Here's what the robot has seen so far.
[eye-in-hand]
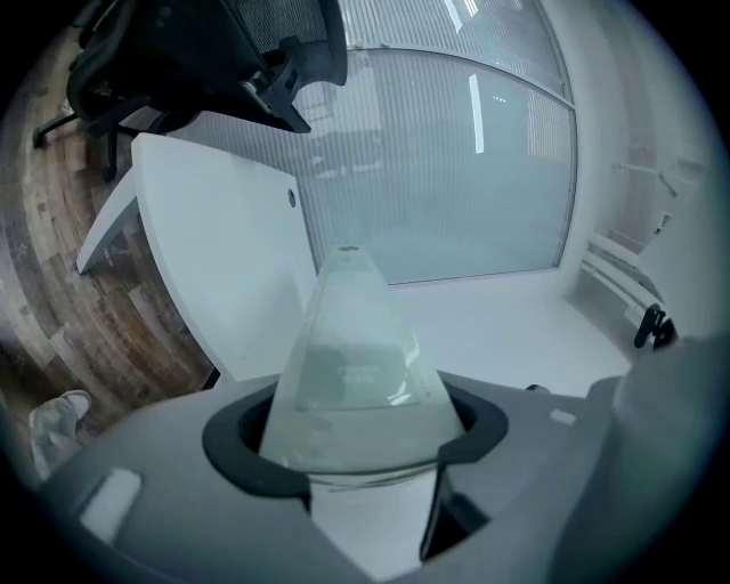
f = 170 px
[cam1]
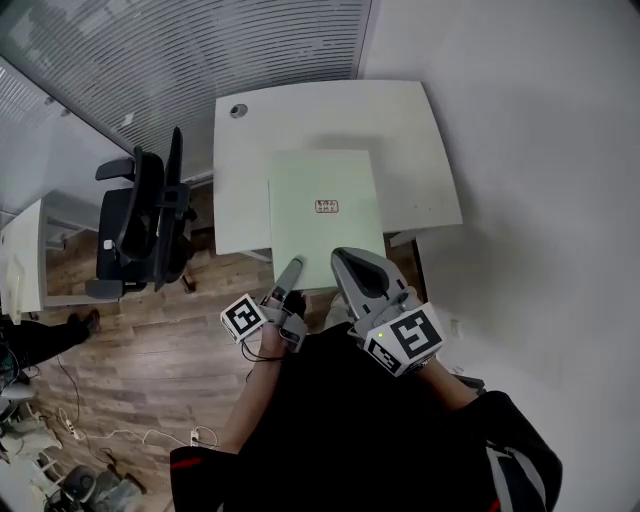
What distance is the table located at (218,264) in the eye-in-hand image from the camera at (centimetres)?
about 22.0 cm
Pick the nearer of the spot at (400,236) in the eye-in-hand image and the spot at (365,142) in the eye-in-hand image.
the spot at (365,142) in the eye-in-hand image
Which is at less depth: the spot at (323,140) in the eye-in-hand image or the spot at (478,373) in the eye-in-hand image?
the spot at (323,140) in the eye-in-hand image
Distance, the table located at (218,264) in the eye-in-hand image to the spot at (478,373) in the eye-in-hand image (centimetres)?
about 95.6 cm
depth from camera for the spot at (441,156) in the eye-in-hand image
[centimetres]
about 54.5 cm
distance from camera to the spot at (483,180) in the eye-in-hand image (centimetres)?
about 58.3 cm
